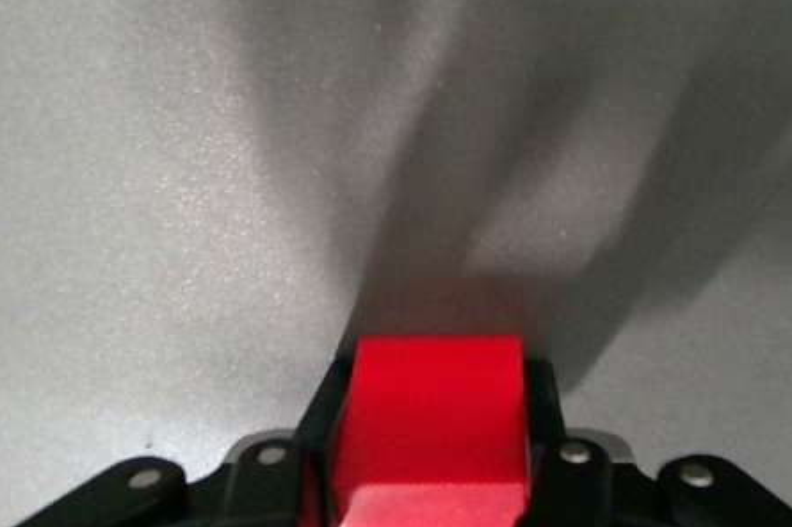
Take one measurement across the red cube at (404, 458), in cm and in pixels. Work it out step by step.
Physical span ~ 3.6 cm
Edges: (328, 458), (529, 458)
Span in pixels = 529 - 328 = 201 px
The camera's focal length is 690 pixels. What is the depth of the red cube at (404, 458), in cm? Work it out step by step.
Depth = focal length * physical span / span in pixels = 690 * 3.6 / 201 = 12.4 cm
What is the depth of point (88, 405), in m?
0.16
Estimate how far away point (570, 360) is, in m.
0.15
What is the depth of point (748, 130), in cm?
11.6
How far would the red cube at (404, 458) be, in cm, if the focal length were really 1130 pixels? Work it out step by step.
Depth = focal length * physical span / span in pixels = 1130 * 3.6 / 201 = 20.2 cm
